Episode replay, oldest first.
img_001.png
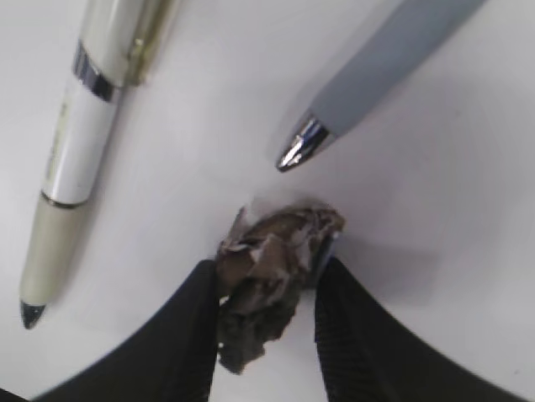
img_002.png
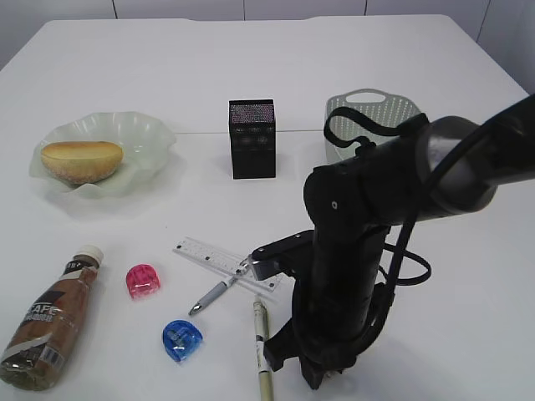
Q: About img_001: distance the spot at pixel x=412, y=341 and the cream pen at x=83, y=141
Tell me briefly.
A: ~8.3 cm
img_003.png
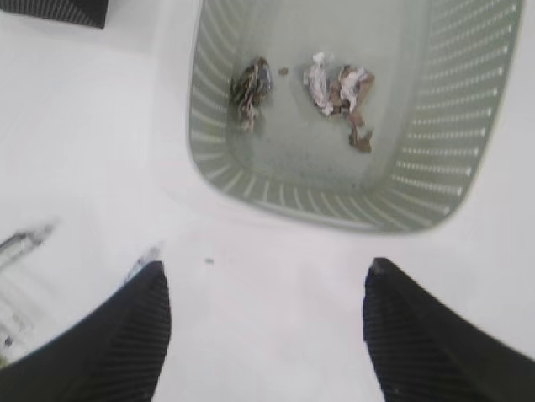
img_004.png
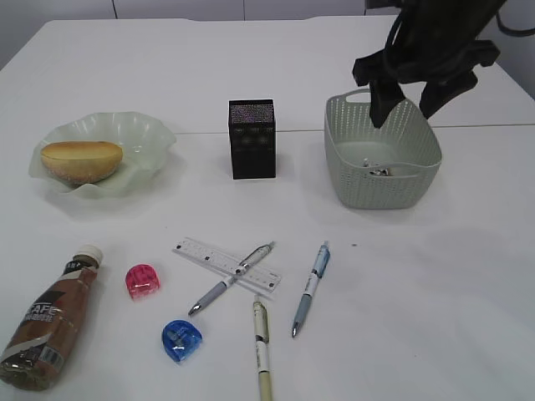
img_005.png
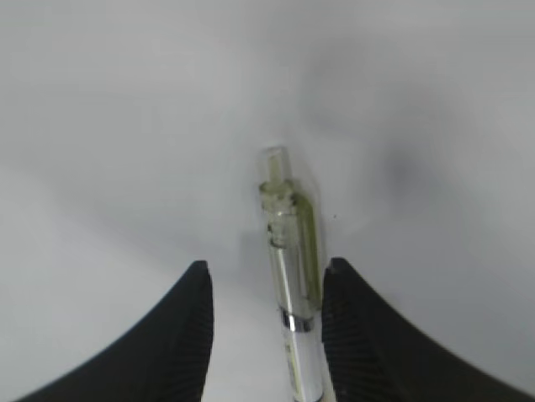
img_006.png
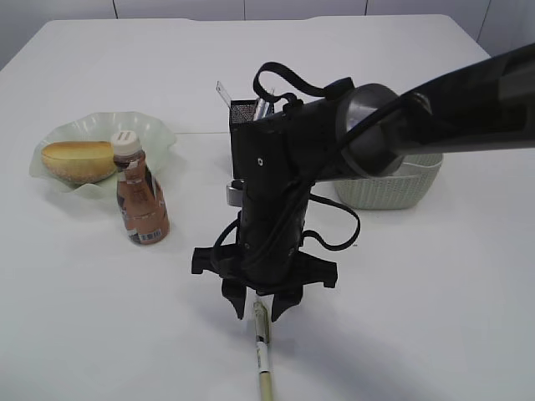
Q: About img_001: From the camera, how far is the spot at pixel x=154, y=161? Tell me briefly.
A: 10.9 cm, roughly.
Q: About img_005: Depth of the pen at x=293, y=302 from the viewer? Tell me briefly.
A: Looks like 14.0 cm.
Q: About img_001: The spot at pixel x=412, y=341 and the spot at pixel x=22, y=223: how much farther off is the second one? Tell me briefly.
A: My estimate is 4.6 cm.
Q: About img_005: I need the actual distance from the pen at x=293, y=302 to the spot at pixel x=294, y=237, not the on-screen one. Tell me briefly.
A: roughly 2.4 cm
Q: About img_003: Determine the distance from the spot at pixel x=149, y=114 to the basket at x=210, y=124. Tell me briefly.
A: I'd say 6.8 cm.
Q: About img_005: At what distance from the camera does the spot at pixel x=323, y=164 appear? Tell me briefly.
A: Roughly 12.9 cm.
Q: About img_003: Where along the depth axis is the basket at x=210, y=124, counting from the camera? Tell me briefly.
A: About 24.4 cm from the camera.
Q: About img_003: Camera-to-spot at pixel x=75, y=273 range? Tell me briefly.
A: It's roughly 29.8 cm from the lens.
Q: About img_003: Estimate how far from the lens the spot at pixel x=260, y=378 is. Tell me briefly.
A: The camera is 31.1 cm from the spot at pixel x=260, y=378.
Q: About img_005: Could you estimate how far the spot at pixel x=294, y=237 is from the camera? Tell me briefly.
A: Somewhere near 13.1 cm.
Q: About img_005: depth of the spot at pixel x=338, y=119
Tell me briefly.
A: It's 12.3 cm away.
